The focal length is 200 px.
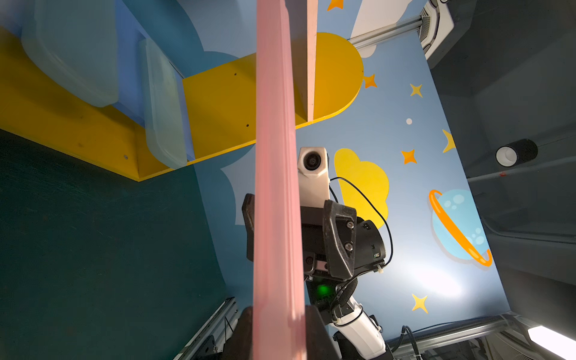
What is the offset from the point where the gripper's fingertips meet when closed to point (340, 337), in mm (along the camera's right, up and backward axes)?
(119, -229, -331)

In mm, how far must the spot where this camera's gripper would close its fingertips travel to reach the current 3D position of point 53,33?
292

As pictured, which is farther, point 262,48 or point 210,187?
point 210,187

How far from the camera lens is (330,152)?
30.29 inches

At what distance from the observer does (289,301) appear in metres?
0.077

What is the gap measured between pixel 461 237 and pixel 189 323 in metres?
0.914

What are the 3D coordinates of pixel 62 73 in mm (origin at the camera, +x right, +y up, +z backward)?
(-200, 104, -182)

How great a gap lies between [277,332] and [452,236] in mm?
894

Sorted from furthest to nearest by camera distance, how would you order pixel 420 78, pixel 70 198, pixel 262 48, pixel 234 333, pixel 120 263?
pixel 420 78 → pixel 120 263 → pixel 70 198 → pixel 262 48 → pixel 234 333

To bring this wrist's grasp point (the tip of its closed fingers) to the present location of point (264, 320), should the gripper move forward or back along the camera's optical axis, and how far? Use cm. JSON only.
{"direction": "back", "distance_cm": 1.9}

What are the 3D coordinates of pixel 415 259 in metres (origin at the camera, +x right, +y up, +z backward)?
(0.475, -0.216, -0.729)

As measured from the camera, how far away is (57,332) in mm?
253

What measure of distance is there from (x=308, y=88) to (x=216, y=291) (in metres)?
0.635

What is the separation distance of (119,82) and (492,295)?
1.150 metres

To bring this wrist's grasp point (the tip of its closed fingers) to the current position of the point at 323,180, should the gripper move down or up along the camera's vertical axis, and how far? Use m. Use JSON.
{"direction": "up", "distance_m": 0.068}

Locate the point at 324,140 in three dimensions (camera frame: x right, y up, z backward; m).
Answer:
(0.156, 0.198, -0.773)

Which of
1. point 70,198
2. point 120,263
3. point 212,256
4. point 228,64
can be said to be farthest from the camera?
point 212,256

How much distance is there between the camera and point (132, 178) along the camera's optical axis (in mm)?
432

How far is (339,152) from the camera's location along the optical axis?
76.7cm

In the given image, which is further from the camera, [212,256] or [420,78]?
[420,78]

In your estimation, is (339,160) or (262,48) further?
(339,160)

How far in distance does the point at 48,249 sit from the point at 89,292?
3.12 inches

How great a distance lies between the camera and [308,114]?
0.394 meters

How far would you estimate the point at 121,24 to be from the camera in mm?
308

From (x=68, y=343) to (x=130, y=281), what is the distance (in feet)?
0.376

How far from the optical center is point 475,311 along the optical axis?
0.708 meters

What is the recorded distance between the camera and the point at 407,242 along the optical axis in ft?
2.408
